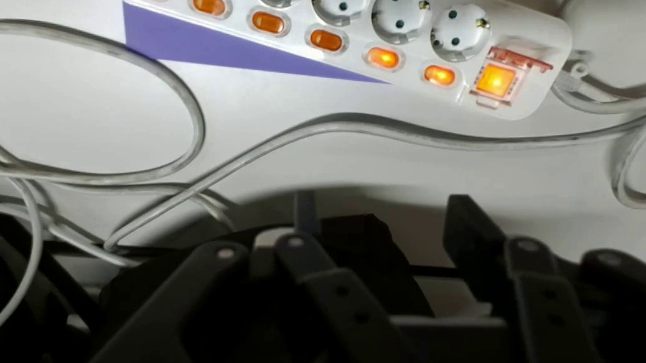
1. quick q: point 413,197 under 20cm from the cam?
nope
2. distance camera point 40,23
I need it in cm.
35.0cm
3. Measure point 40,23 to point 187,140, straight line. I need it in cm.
14.5cm
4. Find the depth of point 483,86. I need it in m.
0.324m
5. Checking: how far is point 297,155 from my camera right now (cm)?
40.1cm
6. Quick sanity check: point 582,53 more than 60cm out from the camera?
nope
